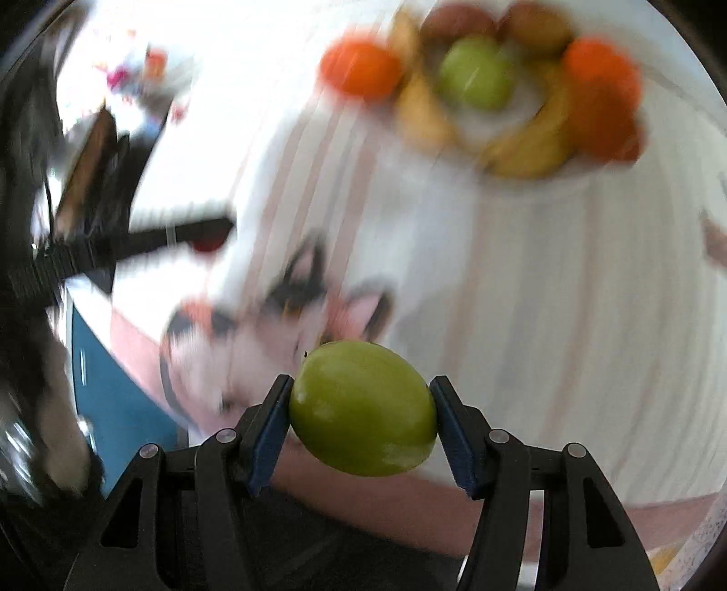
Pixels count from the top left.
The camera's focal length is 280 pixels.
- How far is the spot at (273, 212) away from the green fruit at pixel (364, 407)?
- 8.0 inches.
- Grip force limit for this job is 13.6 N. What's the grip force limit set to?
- 13.6 N
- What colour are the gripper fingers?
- black
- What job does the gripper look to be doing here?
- picking or placing fruit
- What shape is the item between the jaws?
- It's rounded, like a slightly squashed ball.
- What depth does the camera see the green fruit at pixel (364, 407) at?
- 3.5 inches.
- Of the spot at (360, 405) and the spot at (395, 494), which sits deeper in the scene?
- The spot at (395, 494).
